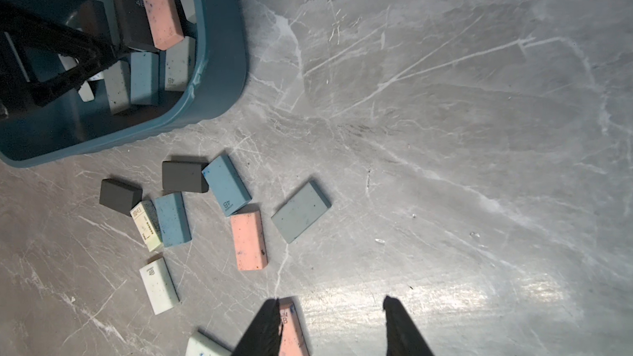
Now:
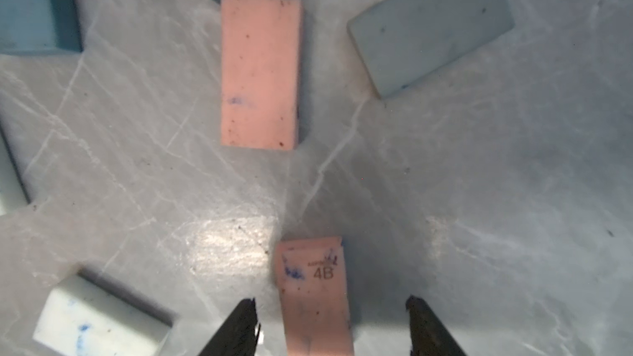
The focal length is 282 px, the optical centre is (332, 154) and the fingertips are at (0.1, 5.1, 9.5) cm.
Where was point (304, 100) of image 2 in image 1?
[266, 245]
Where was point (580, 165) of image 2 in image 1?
[384, 255]
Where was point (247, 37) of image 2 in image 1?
[239, 229]
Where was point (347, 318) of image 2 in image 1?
[297, 341]
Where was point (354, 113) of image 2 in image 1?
[286, 247]
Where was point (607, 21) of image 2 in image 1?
[373, 192]
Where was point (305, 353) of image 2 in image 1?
out of view
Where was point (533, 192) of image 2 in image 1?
[368, 271]
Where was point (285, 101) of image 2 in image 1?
[255, 250]
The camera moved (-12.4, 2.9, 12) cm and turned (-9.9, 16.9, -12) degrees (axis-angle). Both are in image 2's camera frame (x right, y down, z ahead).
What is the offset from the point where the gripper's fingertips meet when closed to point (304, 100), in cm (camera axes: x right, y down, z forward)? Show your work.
In image 1: (266, 245)
Lens distortion: small
With the camera's turn undone = (266, 245) rotated by (9.9, -16.9, 12) degrees = (159, 176)
Shift in x = 159 - 304 = -145 px
Pixels from centre = 159 - 332 = -173 px
Depth = (focal length * move right - pixels from centre * move ahead) / shift = (282 * (-12.4) - (-173) * 12) / (-145) = (-3496.8 - (-2076)) / (-145) = -1420.8 / (-145) = 9.8 cm
Right of the camera: about -1.0 cm
Down from the camera: about -1.7 cm
From the fingertips = (right, down, depth) - fingertips = (-1.0, -1.7, 9.8) - (0.1, 5.1, 9.5) = (-1.1, -6.8, 0.3) cm
Would closing now pinch that exact spot? no
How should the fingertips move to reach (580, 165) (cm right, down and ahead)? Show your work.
In image 1: (384, 255)
Lens distortion: small
With the camera's turn undone = (384, 255) rotated by (9.9, -16.9, 12) degrees = (284, 202)
Shift in x = 284 - 580 = -296 px
Pixels from centre = 284 - 332 = -48 px
Depth = (focal length * move right - pixels from centre * move ahead) / shift = (282 * (-12.4) - (-48) * 12) / (-296) = (-3496.8 - (-576)) / (-296) = -2920.8 / (-296) = 9.9 cm
Right of the camera = (x - centre x) * depth / focal length = (580 - 332) * 9.9 / 282 = 8.7 cm
Down from the camera = (y - centre y) * depth / focal length = (165 - 154) * 9.9 / 282 = 0.4 cm
From the fingertips = (right, down, depth) - fingertips = (8.7, 0.4, 9.9) - (0.1, 5.1, 9.5) = (8.6, -4.7, 0.4) cm
Would closing now pinch that exact spot? no
